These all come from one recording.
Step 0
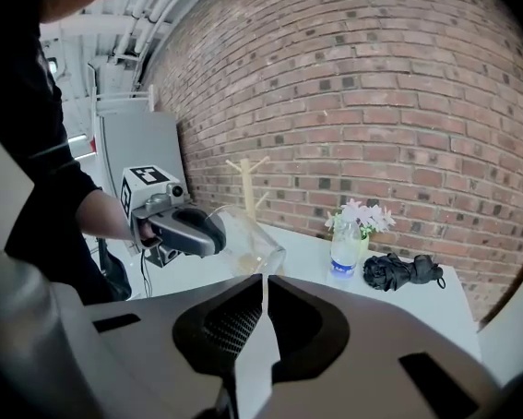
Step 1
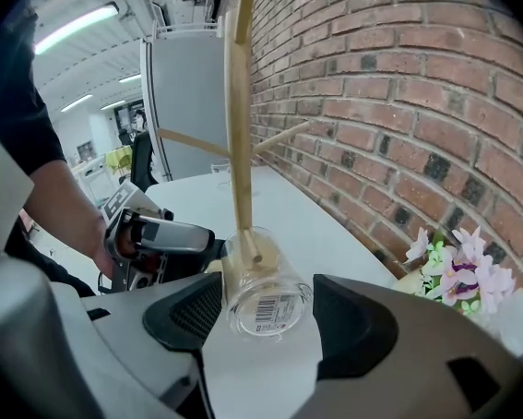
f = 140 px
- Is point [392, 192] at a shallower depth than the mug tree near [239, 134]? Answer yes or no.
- No
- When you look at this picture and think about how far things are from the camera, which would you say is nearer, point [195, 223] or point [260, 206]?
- Point [195, 223]
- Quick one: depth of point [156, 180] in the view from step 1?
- 41.6 inches
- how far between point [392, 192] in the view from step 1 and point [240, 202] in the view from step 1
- 12.1 inches
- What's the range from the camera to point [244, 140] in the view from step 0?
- 25.3 inches
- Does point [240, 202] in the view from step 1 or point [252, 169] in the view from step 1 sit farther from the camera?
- Point [252, 169] in the view from step 1
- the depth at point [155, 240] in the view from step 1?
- 5.0 inches
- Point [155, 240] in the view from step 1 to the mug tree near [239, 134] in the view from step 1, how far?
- 5.4 inches
